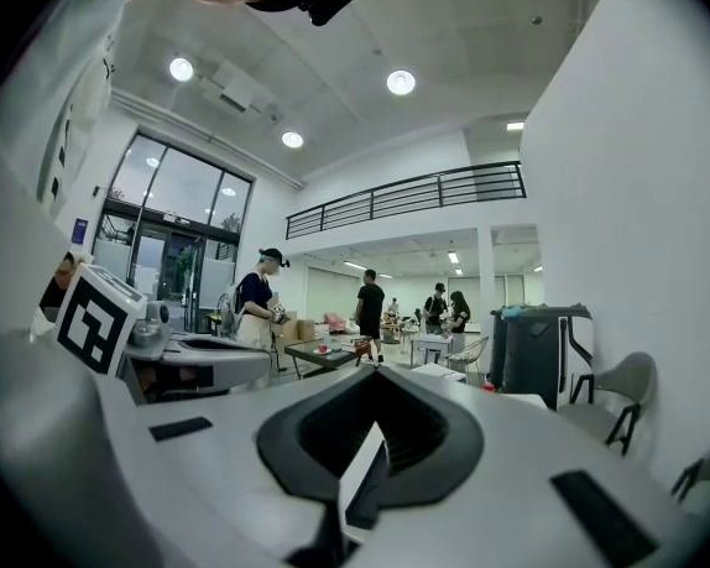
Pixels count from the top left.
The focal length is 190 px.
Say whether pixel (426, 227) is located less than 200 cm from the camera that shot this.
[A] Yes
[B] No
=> [B]
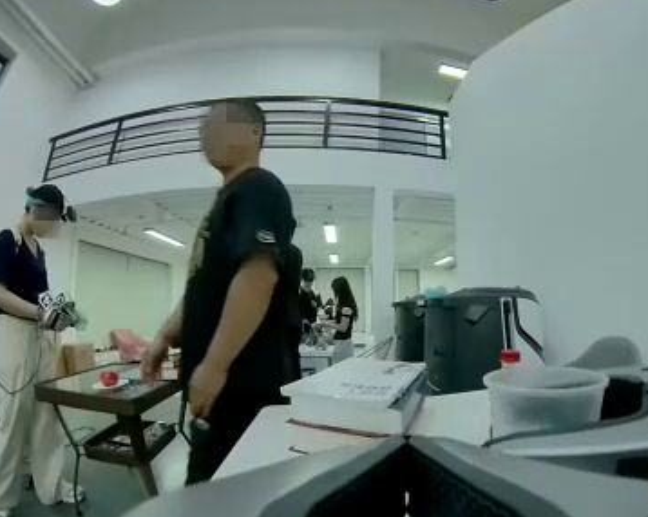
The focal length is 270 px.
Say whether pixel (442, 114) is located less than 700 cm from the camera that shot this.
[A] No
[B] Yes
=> [B]
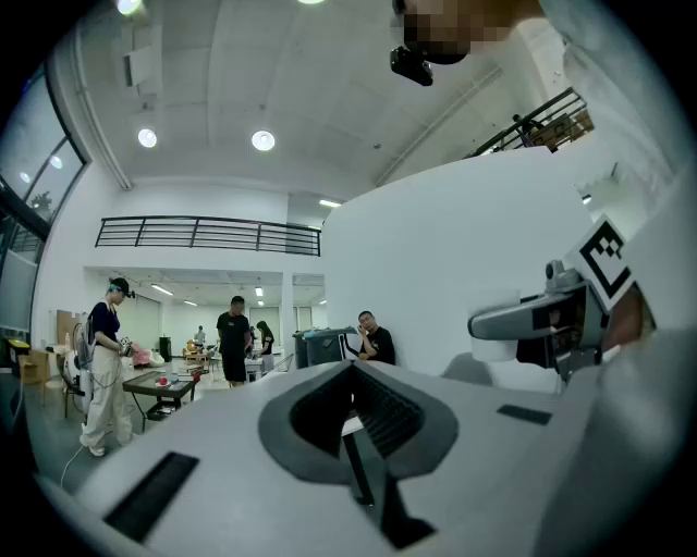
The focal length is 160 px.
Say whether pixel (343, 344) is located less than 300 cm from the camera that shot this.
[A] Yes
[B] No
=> [A]
